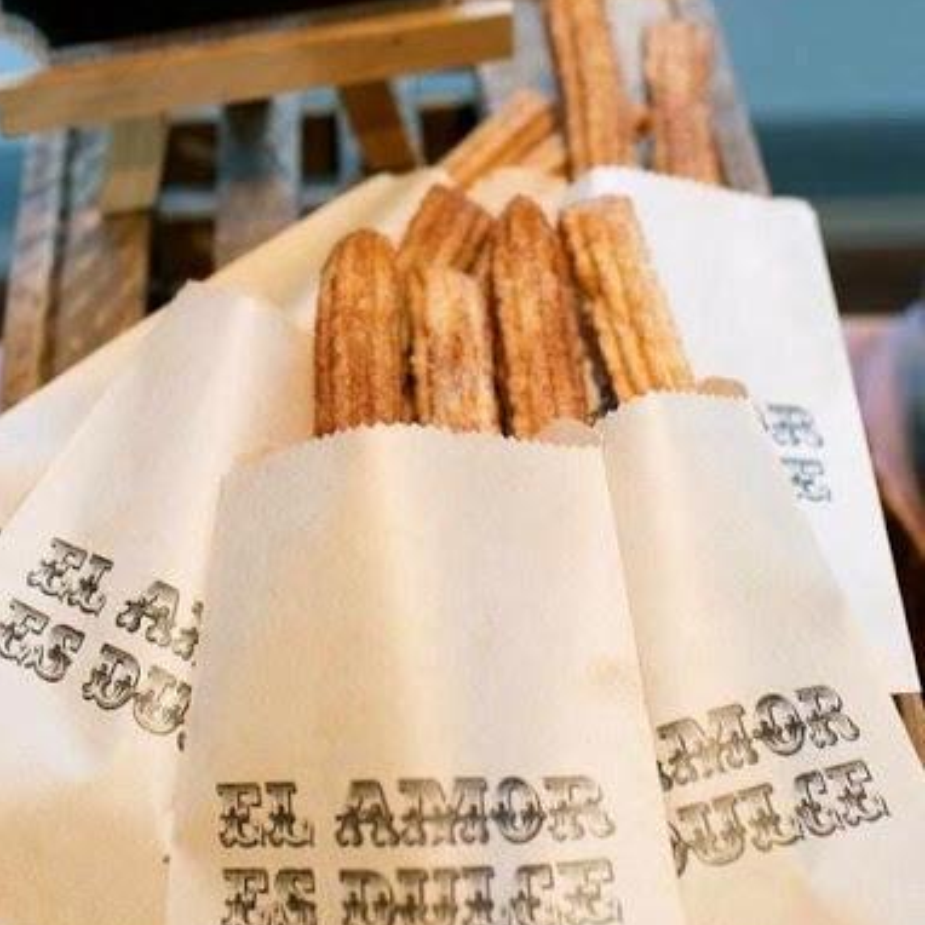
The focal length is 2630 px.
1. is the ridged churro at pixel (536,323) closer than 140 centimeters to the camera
yes
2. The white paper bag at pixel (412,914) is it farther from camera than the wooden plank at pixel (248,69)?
no
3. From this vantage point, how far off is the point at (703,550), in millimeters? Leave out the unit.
629
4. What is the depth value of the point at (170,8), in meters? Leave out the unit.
0.759
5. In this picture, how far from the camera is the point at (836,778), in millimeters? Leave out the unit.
613
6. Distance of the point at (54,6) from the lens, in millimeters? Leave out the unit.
746
